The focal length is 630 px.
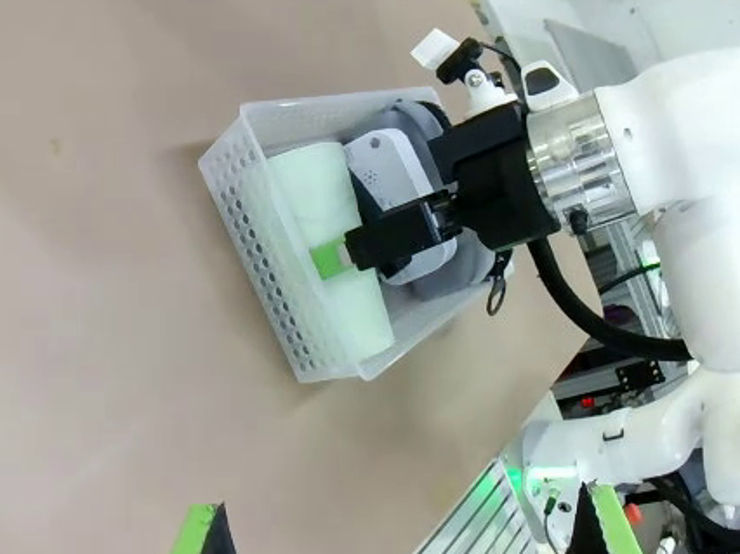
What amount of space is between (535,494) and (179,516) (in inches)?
27.88

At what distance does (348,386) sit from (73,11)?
381 millimetres

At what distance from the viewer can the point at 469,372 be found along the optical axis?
66.4cm

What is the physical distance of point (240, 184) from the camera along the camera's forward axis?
0.45m

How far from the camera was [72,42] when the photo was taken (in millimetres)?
415

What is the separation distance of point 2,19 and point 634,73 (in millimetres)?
2550

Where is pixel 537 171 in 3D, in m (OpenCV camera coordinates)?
(0.102, -0.065, 0.372)

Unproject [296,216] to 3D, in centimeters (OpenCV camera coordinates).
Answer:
(-5.2, -4.3, 44.1)

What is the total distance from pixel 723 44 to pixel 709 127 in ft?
8.34

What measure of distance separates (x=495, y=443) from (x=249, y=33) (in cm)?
49.5

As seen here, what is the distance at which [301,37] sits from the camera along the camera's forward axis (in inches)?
24.57

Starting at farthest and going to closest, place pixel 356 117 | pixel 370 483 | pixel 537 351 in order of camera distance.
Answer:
pixel 537 351 → pixel 356 117 → pixel 370 483

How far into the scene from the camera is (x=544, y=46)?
183.2 centimetres

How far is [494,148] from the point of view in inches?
15.34

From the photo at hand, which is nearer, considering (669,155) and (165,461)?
(669,155)

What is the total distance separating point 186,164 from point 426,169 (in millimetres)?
227

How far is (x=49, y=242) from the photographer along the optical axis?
1.196ft

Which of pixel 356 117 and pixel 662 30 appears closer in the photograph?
pixel 356 117

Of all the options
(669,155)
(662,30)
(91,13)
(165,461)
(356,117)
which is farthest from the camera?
(662,30)

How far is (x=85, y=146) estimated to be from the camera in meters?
0.40

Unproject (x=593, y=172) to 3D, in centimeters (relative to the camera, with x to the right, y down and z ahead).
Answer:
(13.4, -6.4, 35.9)

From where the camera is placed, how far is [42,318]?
34.6 centimetres

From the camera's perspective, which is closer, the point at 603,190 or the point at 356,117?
the point at 603,190
